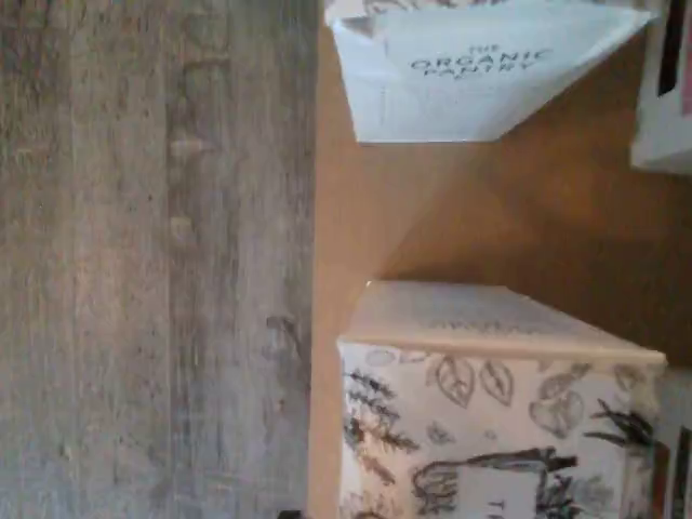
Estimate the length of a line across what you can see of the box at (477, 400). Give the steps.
Physical size ≈ 5.9 cm
Opposite edges: (343, 400), (655, 400)
Size in pixels = 655 - 343 = 312 px
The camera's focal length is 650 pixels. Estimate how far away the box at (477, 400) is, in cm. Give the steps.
Distance = focal length * physical size / size in pixels = 650 * 5.9 / 312 = 12.3 cm
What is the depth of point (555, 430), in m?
0.121
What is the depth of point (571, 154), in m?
0.301
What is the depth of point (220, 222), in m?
0.382
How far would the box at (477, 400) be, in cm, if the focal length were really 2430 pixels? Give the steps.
Distance = focal length * physical size / size in pixels = 2430 * 5.9 / 312 = 46.0 cm
